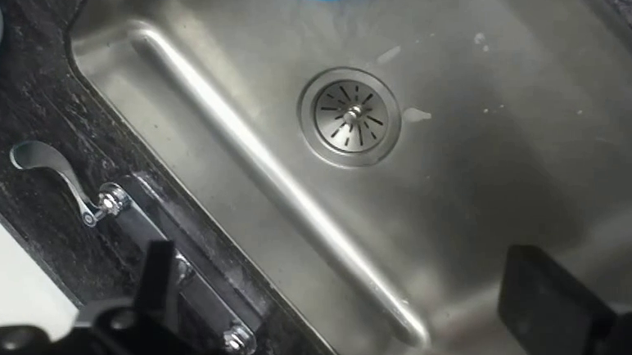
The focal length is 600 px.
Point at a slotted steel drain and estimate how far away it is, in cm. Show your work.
Position in the image: (349, 112)
Edges: (300, 116), (399, 116)
Span in the image = 399 - 300 = 99 px
Actual span ~ 11.1 cm
Distance from the camera = focal length * actual span / span in the image = 600 * 11.1 / 99 = 67.3 cm
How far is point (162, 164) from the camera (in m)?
0.67
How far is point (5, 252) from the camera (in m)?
0.67
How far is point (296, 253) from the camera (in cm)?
70.2
